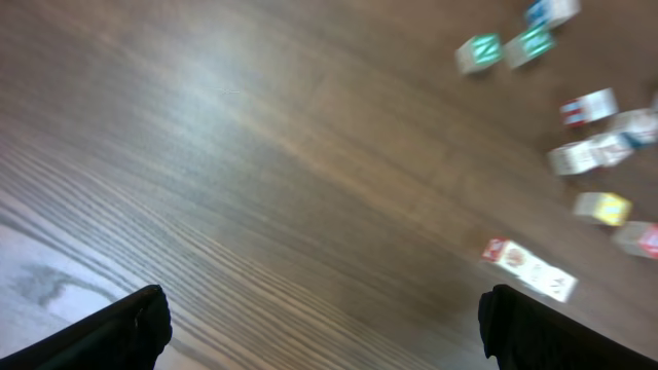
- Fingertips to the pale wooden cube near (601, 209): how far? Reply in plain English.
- Close to 0.405 meters.
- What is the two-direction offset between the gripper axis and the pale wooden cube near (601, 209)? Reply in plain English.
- Move 0.302 meters to the right and 0.112 meters down.
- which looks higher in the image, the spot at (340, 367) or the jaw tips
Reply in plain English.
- In the image, the jaw tips appear higher than the spot at (340, 367).
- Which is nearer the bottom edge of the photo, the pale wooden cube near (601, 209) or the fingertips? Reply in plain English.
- The fingertips are nearer the bottom of the photo than the pale wooden cube near (601, 209).
